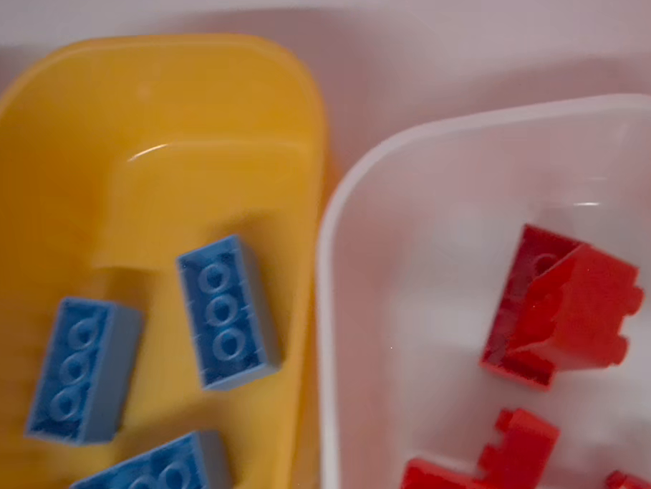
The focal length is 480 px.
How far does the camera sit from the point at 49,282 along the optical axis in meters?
0.279

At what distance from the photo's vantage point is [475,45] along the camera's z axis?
27.1 cm

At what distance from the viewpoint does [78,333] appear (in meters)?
0.267

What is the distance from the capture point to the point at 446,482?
0.522 feet

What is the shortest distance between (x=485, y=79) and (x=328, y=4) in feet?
0.355

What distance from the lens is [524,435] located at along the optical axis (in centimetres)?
17.2

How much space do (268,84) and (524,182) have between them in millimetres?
127

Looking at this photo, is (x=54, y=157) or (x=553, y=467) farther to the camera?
(x=54, y=157)

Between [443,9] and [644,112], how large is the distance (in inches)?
5.98

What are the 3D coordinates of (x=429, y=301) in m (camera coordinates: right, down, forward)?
(0.051, 0.027, 0.230)

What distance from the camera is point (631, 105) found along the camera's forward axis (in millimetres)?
166

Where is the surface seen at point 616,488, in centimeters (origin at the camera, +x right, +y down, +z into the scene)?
(11.2, 8.9, 16.0)

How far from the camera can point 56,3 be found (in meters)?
0.384

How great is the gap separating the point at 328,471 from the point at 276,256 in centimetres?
12.5

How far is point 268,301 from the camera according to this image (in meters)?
0.261

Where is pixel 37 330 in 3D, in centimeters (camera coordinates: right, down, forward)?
(-13.6, 4.2, 27.2)

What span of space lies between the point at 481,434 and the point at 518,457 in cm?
3.5

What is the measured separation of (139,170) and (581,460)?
27.6 centimetres

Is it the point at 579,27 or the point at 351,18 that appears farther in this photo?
the point at 351,18

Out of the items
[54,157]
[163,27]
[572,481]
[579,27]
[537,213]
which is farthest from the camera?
[163,27]

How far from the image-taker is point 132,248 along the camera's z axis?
0.298m

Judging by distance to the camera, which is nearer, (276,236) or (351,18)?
(276,236)

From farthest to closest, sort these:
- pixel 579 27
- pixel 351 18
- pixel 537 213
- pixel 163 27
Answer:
1. pixel 163 27
2. pixel 351 18
3. pixel 579 27
4. pixel 537 213
